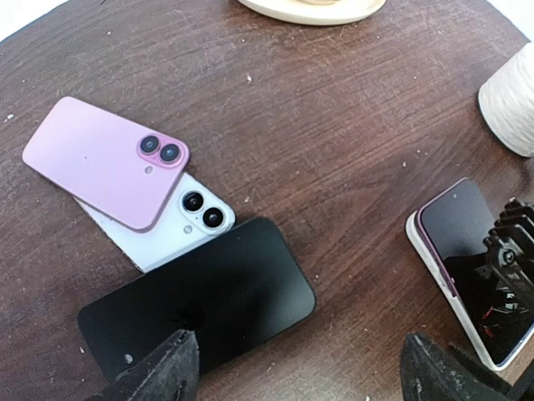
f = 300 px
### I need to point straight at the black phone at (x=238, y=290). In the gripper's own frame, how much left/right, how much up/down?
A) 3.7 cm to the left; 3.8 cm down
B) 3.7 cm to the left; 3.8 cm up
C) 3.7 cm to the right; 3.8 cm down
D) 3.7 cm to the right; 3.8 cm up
A) 3.7 cm to the left; 3.8 cm down

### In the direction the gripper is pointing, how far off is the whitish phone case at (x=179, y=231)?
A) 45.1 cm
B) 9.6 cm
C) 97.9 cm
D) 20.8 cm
B) 9.6 cm

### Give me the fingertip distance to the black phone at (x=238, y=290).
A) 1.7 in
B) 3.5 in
B) 3.5 in

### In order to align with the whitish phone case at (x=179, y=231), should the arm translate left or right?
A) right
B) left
B) left

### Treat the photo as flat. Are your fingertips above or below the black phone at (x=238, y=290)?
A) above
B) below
B) below

